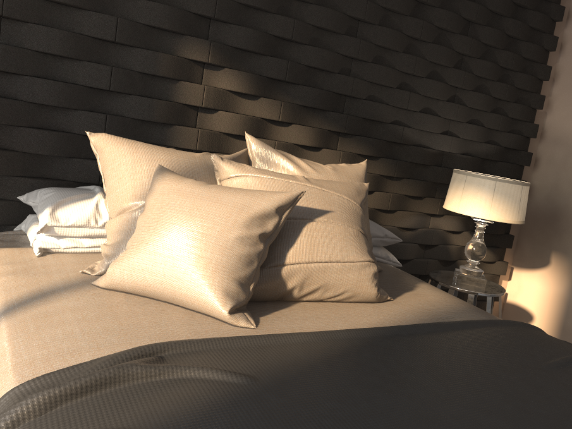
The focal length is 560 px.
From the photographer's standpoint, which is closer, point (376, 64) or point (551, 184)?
point (376, 64)

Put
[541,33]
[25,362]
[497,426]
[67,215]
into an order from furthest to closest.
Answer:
[541,33], [67,215], [25,362], [497,426]

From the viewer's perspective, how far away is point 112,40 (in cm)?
236

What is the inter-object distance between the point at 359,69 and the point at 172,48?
101 centimetres

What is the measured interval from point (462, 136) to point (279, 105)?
1.32 m

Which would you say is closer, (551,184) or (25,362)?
(25,362)

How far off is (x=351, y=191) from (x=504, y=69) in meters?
2.04

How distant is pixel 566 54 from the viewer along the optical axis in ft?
12.2

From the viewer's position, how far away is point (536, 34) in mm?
3565

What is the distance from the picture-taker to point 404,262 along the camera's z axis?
11.3ft

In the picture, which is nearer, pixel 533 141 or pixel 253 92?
pixel 253 92

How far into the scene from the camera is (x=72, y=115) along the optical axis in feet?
7.81

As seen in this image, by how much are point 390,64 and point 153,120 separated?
1356 mm

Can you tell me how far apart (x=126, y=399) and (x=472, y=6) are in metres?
3.00

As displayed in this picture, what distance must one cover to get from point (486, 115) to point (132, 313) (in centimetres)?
273

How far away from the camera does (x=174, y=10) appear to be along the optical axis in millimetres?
2446

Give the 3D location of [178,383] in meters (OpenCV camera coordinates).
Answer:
(-0.22, 0.35, 1.17)

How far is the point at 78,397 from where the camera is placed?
3.61 feet

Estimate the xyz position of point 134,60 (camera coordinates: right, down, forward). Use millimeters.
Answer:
(-639, -653, 2442)

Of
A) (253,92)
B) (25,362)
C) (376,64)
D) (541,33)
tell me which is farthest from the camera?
(541,33)

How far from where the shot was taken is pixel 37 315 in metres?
1.53

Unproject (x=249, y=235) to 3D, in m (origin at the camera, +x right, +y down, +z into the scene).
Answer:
(-0.10, 0.06, 1.63)

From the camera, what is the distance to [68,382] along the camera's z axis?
1.10m
